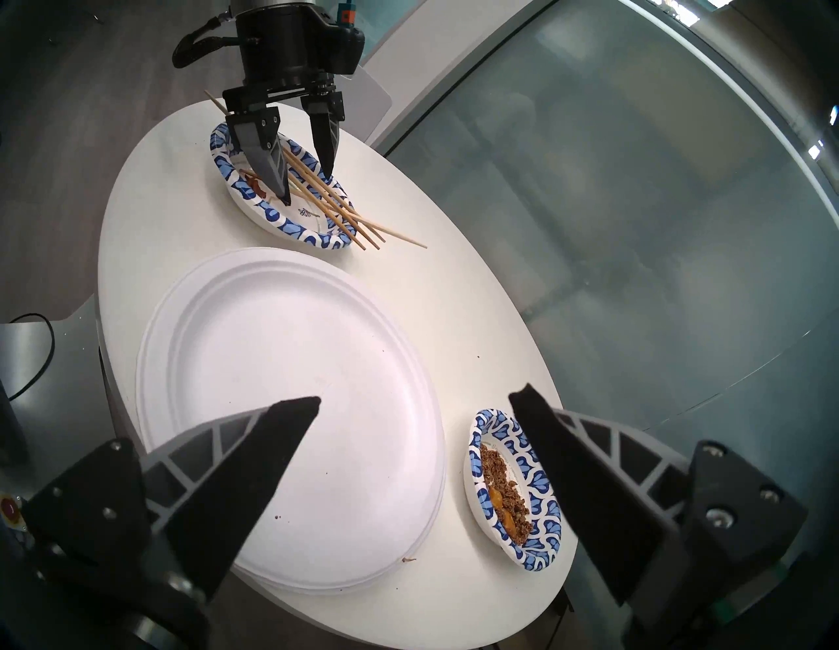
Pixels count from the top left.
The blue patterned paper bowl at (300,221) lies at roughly 37.5cm from the camera.
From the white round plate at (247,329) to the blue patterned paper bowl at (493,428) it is 30.7cm.
